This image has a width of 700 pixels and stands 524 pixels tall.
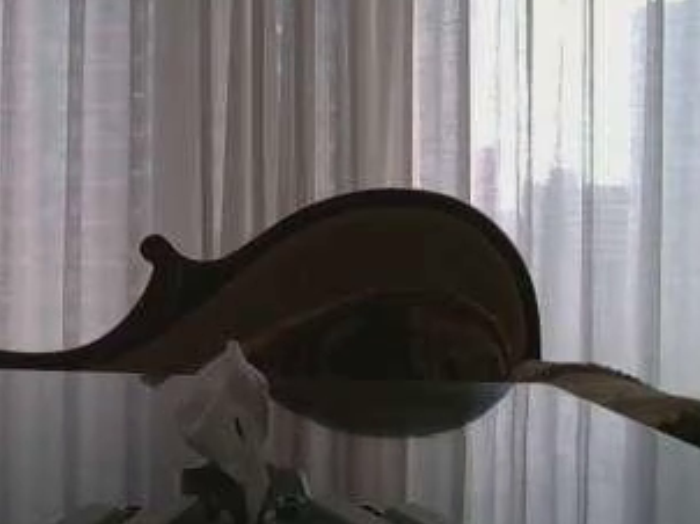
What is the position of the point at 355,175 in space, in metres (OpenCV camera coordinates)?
(0.009, -0.241, 2.566)

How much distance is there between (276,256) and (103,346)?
423 mm

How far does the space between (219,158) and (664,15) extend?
1269 millimetres

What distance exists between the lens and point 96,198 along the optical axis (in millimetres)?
2492

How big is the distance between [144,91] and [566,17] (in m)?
1.180

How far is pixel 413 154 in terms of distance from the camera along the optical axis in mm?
2591

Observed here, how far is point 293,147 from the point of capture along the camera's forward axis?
2.553 meters

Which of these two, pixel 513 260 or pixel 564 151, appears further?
pixel 564 151

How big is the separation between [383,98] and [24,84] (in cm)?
101.8

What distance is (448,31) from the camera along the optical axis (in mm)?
2608

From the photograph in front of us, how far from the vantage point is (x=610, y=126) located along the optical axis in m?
2.627

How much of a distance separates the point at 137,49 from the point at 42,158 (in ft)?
1.346

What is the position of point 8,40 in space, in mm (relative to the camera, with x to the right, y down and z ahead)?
(-973, -637, 2480)

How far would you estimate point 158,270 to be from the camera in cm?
193.6

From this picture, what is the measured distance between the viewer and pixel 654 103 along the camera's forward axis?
2.630 m

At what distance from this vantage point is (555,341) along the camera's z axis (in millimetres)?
2602

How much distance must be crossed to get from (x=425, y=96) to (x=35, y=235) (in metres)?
1.161

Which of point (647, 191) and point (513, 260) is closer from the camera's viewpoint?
point (513, 260)

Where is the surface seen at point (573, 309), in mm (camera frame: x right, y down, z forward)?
(596, 131, 2607)

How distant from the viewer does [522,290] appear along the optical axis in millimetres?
1945
